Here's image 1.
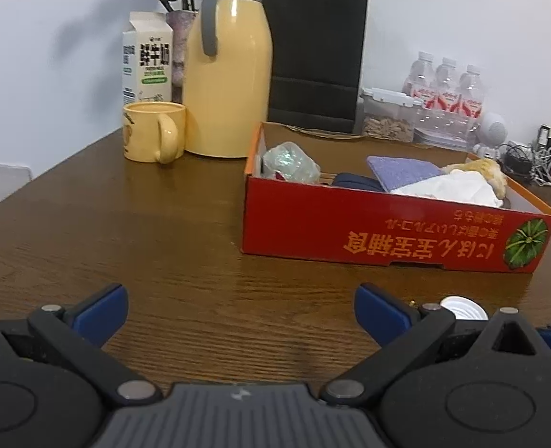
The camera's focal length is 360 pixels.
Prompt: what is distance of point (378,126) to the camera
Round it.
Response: 63 centimeters

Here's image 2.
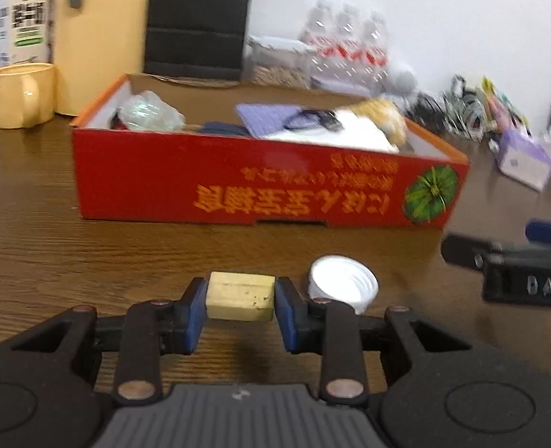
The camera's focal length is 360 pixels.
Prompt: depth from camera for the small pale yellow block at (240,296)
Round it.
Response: 14 centimeters

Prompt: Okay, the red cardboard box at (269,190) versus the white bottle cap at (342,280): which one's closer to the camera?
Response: the white bottle cap

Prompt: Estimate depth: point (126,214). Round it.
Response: 24 centimeters

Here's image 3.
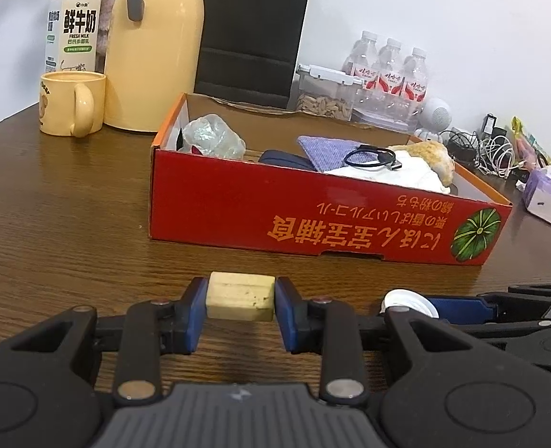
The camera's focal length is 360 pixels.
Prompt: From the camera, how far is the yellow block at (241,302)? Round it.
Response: 14 centimeters

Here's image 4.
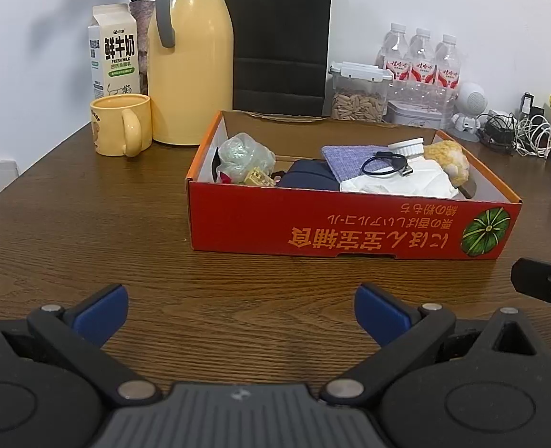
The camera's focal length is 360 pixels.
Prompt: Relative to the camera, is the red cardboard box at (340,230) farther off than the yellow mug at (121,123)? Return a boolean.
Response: false

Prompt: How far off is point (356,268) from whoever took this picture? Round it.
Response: 31 centimeters

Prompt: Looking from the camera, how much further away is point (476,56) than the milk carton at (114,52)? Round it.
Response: 16 centimeters

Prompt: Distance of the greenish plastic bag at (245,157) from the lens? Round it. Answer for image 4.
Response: 38 centimeters

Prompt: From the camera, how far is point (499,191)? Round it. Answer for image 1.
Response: 34 centimeters

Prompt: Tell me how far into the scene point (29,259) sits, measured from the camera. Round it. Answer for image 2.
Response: 19 centimeters

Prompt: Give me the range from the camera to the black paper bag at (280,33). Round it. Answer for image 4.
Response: 57 centimeters

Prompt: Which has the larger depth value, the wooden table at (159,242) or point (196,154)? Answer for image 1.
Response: point (196,154)

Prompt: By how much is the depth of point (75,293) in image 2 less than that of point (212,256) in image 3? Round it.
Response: 8 centimeters

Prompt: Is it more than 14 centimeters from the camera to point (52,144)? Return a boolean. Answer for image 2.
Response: true

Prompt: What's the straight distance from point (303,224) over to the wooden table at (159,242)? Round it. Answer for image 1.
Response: 13 centimeters

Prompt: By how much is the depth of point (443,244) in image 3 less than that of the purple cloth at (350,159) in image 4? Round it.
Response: 8 centimeters

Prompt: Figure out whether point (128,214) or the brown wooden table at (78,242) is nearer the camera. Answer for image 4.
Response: the brown wooden table at (78,242)

